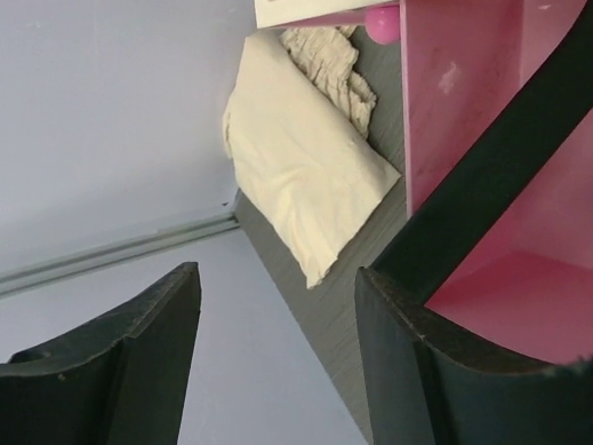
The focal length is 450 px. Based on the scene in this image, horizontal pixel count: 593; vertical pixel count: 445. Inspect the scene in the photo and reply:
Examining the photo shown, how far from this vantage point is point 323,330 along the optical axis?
2.241 ft

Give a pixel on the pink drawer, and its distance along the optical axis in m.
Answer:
(464, 71), 0.168 m

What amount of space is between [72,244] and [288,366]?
0.405 metres

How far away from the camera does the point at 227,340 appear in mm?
739

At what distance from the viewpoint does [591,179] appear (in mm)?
177

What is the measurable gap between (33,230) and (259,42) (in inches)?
16.65

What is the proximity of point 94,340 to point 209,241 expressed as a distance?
30.40 inches

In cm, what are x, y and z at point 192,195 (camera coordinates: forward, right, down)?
(77.3, -18.1, -4.8)

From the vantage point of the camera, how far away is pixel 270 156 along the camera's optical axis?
1.972 feet

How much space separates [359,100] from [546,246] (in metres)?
0.313

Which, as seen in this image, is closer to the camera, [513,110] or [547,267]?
[513,110]

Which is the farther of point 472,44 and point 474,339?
point 472,44

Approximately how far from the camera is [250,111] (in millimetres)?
580

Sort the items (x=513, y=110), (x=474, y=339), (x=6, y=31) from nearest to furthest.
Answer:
1. (x=474, y=339)
2. (x=513, y=110)
3. (x=6, y=31)

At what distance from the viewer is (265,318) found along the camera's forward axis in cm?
78.1

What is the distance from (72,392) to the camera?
0.057 meters

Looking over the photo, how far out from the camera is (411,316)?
9.9 centimetres

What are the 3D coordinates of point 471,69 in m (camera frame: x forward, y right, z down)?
(0.169, 0.066, -0.058)

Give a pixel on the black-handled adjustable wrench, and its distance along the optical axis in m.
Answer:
(511, 140), 0.146 m
